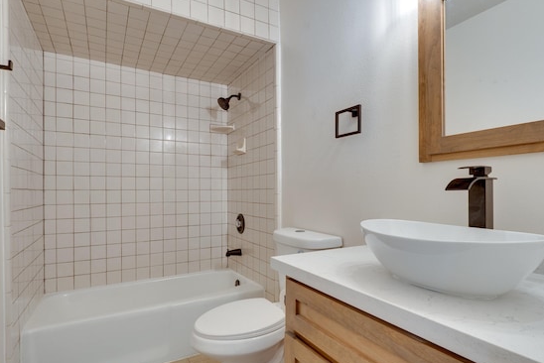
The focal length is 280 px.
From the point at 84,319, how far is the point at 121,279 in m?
0.68

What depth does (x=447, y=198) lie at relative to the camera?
102 centimetres

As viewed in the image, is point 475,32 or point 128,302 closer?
point 475,32

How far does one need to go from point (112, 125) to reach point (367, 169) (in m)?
2.05

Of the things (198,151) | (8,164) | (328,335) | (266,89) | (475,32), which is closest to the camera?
(328,335)

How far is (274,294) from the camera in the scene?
198cm

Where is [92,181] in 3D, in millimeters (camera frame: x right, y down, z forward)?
(-1441, 7, 2212)

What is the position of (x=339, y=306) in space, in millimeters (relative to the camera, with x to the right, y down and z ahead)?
(162, 306, 673)

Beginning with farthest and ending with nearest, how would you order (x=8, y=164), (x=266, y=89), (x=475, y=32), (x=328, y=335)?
(x=266, y=89)
(x=8, y=164)
(x=475, y=32)
(x=328, y=335)

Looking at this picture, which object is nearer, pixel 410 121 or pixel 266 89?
pixel 410 121

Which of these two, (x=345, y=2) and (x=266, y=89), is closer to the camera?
(x=345, y=2)

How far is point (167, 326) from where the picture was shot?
178 cm

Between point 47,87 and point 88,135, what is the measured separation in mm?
425

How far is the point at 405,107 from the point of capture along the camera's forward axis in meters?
1.16

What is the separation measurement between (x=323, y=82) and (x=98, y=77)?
71.7 inches

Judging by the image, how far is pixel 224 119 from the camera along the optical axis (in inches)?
110

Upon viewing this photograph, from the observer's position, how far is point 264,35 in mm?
1953

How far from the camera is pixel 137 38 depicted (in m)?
1.91

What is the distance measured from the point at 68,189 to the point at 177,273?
1.11m

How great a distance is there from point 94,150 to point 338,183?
194cm

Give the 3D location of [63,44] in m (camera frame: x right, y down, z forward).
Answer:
(-1.47, -0.97, 1.97)

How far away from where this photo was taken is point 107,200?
7.40ft

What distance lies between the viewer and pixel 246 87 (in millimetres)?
2411
